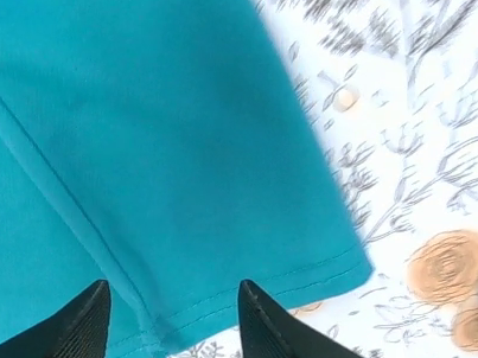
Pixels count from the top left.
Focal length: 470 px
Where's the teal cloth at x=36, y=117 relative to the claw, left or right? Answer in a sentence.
To grasp the teal cloth at x=36, y=117, the jaws have to slide left.
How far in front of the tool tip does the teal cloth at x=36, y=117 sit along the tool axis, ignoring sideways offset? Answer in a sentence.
In the pointing direction, the distance still to close between the jaws and the teal cloth at x=36, y=117 is 7.3 centimetres.
